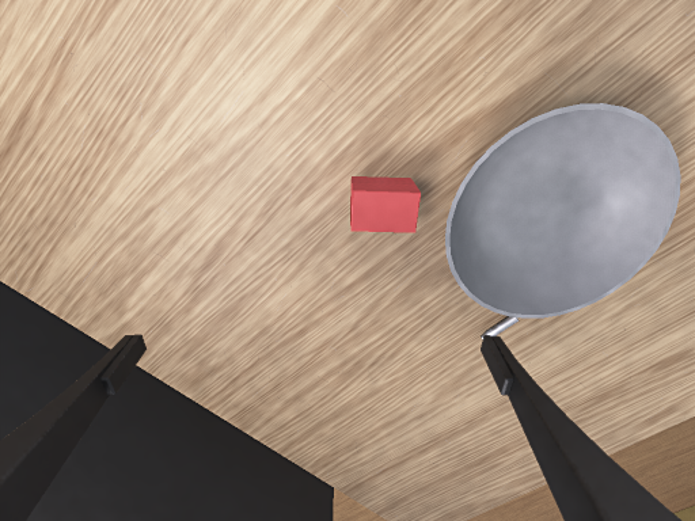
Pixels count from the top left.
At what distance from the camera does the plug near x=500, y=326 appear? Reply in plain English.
Seen from the camera, the plug near x=500, y=326 lies at a depth of 294 millimetres.
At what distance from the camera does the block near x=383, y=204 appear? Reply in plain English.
Seen from the camera, the block near x=383, y=204 lies at a depth of 214 millimetres.
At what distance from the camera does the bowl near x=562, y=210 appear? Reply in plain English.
Seen from the camera, the bowl near x=562, y=210 lies at a depth of 251 millimetres.
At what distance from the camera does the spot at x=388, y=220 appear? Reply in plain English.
Seen from the camera, the spot at x=388, y=220 lies at a depth of 219 millimetres.
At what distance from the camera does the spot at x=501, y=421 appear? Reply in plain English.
Seen from the camera, the spot at x=501, y=421 lies at a depth of 357 millimetres.
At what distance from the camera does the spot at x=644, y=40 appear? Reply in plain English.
Seen from the camera, the spot at x=644, y=40 lies at a depth of 207 millimetres.
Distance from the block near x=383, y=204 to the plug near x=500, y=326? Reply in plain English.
The block near x=383, y=204 lies at a distance from the plug near x=500, y=326 of about 159 millimetres.
